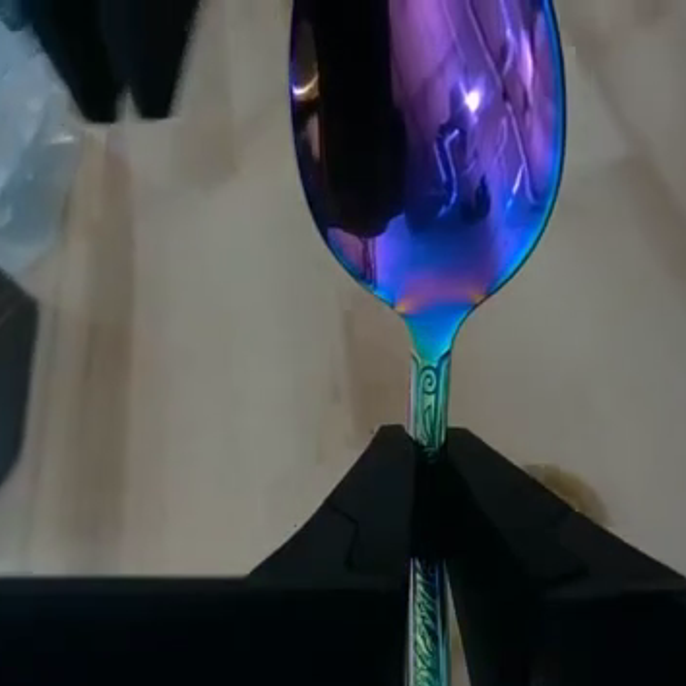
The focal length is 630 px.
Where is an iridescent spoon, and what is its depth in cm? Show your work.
Location: (427, 76)
Endpoints: (318, 227), (543, 227)
Span in the image = 543 - 318 = 225 px
Actual span: about 3.6 cm
Depth = focal length * actual span / span in the image = 630 * 3.6 / 225 = 10.1 cm
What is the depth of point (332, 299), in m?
0.279
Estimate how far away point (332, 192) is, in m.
0.102
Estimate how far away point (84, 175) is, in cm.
39.3
